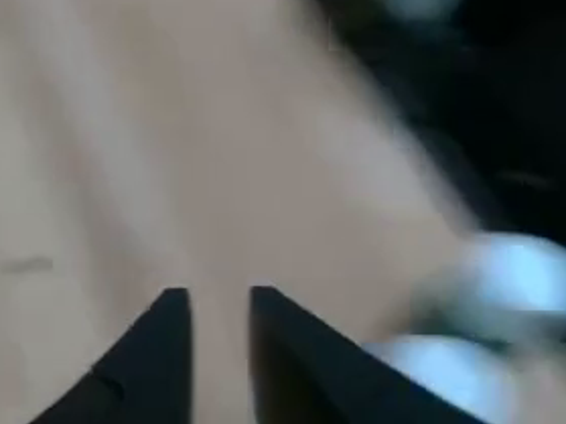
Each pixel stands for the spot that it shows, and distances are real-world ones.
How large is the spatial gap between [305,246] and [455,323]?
0.107 metres

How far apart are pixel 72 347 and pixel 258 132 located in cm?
14.7

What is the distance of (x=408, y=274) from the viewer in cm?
31.4

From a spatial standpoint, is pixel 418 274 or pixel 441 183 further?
pixel 441 183

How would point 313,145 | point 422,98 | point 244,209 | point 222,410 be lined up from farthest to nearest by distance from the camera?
1. point 422,98
2. point 313,145
3. point 244,209
4. point 222,410

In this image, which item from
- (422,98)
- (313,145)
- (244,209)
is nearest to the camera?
(244,209)

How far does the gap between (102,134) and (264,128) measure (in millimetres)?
84

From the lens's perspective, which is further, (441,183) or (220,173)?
(441,183)

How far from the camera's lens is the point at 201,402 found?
251 mm

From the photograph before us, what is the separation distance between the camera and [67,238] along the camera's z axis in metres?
0.272

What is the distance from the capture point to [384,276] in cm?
31.0

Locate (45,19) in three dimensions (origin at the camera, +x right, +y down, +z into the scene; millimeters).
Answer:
(-130, -106, 342)

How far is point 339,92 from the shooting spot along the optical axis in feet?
1.219

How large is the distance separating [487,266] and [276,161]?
0.147 meters

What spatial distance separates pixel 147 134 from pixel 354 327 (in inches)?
5.17

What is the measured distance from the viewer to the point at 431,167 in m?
0.359

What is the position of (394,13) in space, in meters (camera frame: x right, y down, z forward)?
(0.060, -0.110, 0.379)

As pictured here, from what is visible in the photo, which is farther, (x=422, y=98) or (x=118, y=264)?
(x=422, y=98)

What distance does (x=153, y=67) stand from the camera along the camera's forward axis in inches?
13.54

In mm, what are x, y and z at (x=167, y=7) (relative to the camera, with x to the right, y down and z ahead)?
(-67, -120, 375)

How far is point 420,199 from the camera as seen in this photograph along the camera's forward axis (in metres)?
0.343

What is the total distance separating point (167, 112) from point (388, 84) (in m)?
0.131

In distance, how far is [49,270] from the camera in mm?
262
